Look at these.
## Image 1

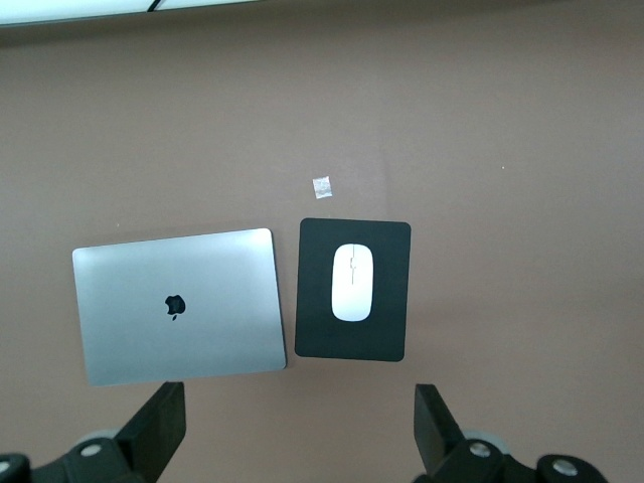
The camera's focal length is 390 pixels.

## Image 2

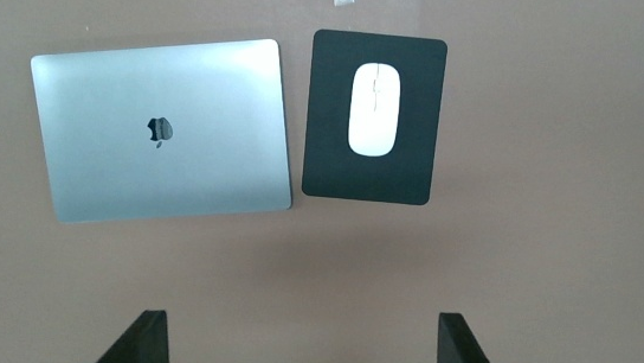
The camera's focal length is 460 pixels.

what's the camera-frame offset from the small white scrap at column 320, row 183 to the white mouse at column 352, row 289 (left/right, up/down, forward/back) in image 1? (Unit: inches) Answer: 1.9 in to the right; 6.2 in down; 0.0 in forward
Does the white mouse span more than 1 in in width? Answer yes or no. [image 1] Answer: yes
